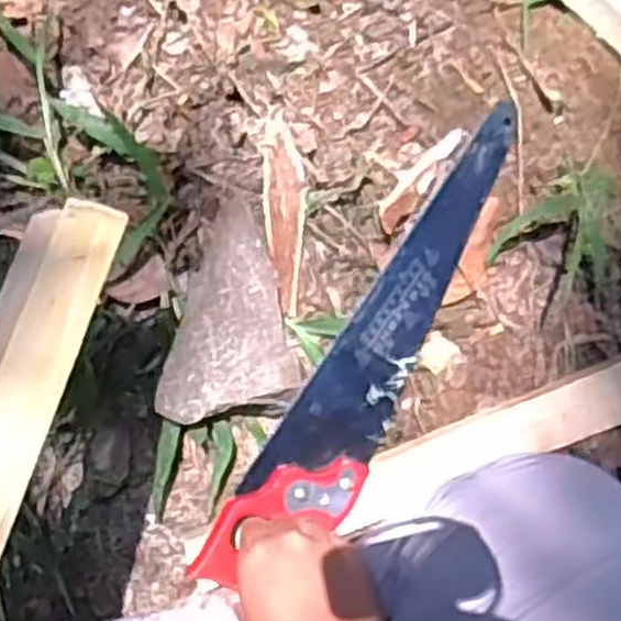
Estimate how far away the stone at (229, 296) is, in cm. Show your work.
Opposite edges: (246, 201), (181, 426)
Actual size ~ 18.9 cm
Apparent size = sqrt((246 - 181)**2 + (426 - 201)**2) = 234 px
Focal length ~ 880 px
Depth = focal length * actual size / apparent size = 880 * 18.9 / 234 = 71.1 cm
